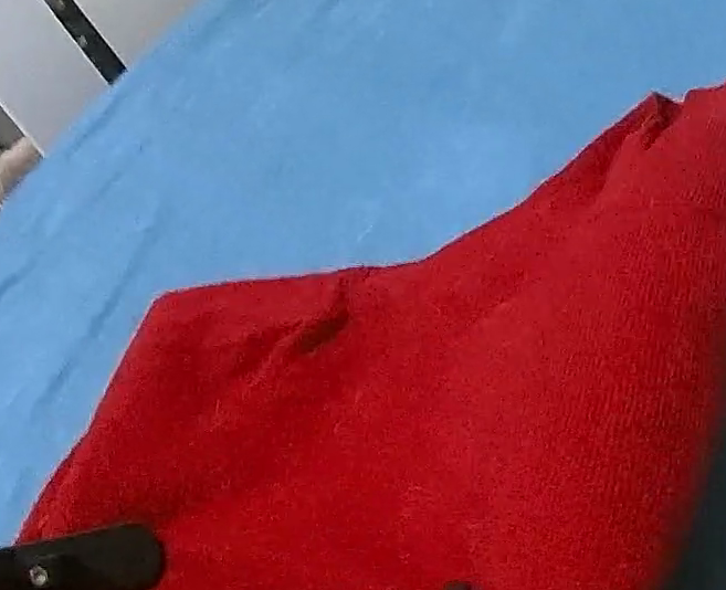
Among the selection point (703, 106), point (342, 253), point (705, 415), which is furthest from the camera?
point (342, 253)

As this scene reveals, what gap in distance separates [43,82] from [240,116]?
0.72m

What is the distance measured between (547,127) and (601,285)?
168 mm

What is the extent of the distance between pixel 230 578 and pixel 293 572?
1.8 cm

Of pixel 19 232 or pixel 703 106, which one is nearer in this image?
pixel 703 106

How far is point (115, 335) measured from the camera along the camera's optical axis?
1.316 feet

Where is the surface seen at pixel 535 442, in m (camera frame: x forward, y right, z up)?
(0.136, 0.029, -0.025)

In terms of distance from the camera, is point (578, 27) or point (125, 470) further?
point (578, 27)

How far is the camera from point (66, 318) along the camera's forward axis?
1.561ft

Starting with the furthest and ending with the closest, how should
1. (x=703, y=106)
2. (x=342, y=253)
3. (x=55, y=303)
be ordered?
1. (x=55, y=303)
2. (x=342, y=253)
3. (x=703, y=106)

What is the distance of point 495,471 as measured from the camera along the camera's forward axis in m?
0.14

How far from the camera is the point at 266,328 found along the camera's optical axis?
0.24 metres

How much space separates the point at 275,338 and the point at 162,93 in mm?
643

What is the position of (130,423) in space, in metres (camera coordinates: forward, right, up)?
(0.229, -0.067, -0.034)

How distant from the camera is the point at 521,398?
14.7cm

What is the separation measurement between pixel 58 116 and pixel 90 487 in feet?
3.49

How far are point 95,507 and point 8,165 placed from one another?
41.71 inches

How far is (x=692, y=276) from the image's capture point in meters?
0.15

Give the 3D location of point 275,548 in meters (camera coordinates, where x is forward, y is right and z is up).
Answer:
(0.180, -0.021, -0.056)

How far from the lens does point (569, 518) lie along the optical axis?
12.2 centimetres

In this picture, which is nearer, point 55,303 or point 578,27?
point 578,27

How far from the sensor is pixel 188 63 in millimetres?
851

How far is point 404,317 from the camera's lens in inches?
8.40
